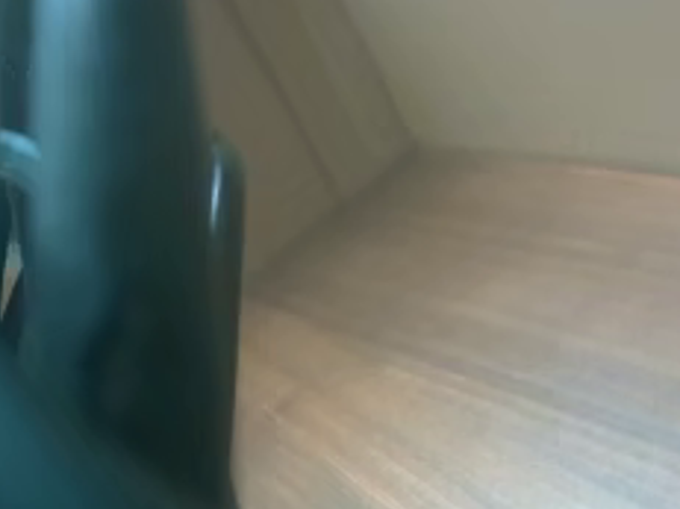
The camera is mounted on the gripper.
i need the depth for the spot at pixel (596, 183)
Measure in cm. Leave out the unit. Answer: 90.7
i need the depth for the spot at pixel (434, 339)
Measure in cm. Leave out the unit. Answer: 82.6
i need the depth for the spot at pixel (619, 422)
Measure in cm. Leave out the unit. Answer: 65.0
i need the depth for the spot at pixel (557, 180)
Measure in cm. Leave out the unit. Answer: 94.4
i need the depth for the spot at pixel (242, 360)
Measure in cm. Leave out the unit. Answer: 95.5
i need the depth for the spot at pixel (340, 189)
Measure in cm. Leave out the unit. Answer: 114.8
